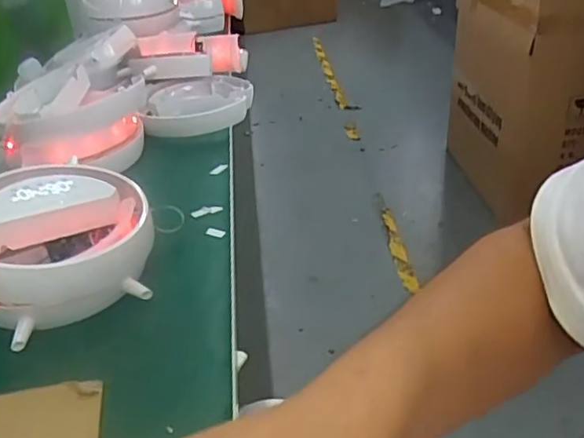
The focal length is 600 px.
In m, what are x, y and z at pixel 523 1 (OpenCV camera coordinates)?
(0.601, -0.564, 1.595)

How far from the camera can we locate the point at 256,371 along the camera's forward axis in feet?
4.593

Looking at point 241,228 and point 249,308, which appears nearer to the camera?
point 249,308

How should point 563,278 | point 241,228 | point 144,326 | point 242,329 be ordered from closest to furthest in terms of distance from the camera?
point 563,278
point 144,326
point 242,329
point 241,228

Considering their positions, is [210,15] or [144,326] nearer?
[144,326]

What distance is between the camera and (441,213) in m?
1.763

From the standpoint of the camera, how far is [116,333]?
44.0cm

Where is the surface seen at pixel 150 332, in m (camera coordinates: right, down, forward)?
(-0.104, 0.083, 0.439)

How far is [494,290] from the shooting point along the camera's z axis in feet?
1.041

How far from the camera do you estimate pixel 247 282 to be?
1560 mm

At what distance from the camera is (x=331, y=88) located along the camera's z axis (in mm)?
2719

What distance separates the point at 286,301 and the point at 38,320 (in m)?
1.101

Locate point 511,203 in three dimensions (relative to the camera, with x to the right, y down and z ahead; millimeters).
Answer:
(630, -44, 1764)

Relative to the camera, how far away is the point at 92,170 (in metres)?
0.511

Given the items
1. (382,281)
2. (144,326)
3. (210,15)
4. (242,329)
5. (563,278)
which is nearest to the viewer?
(563,278)

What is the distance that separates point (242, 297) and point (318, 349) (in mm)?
238

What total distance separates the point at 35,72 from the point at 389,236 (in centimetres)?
113.3

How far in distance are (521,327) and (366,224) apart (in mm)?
1457

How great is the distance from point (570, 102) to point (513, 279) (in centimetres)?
143.9

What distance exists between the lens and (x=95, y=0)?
940 mm

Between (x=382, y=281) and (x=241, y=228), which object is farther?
(x=241, y=228)

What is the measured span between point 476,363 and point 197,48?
0.598 metres

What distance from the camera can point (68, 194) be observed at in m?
0.476
